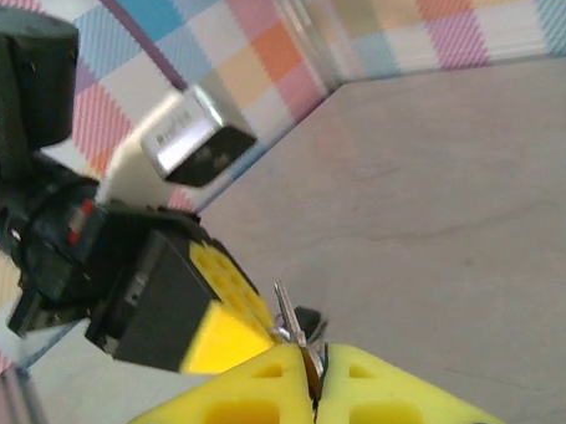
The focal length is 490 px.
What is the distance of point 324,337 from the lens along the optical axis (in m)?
0.436

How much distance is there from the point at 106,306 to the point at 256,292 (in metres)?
0.071

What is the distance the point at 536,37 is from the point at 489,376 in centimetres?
49.4

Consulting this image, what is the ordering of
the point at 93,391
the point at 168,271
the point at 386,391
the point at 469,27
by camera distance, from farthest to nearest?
the point at 469,27 > the point at 93,391 > the point at 168,271 > the point at 386,391

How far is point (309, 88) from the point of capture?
3.148ft

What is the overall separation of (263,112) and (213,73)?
120 millimetres

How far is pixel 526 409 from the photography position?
296 mm

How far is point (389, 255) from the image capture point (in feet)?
1.554

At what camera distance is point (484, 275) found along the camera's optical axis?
392 millimetres

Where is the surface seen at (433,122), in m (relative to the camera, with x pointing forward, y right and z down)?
(0.636, 0.200, -0.119)

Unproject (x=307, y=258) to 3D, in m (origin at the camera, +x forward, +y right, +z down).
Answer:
(0.543, 0.028, 0.050)

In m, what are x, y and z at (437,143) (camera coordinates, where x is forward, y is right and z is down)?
(0.589, 0.190, -0.084)

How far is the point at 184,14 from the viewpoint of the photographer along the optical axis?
2.619 feet

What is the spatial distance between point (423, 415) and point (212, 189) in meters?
0.815

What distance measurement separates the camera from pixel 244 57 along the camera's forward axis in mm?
872

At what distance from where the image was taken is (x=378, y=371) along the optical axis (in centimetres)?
7.9

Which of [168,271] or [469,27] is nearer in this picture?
[168,271]

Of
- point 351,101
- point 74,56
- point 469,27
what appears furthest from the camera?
point 351,101

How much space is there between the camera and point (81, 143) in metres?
0.735

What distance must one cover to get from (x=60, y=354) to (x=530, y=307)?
23.10 inches

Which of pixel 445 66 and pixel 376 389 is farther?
pixel 445 66

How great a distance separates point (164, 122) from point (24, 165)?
3.44 inches

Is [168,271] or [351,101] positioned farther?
[351,101]
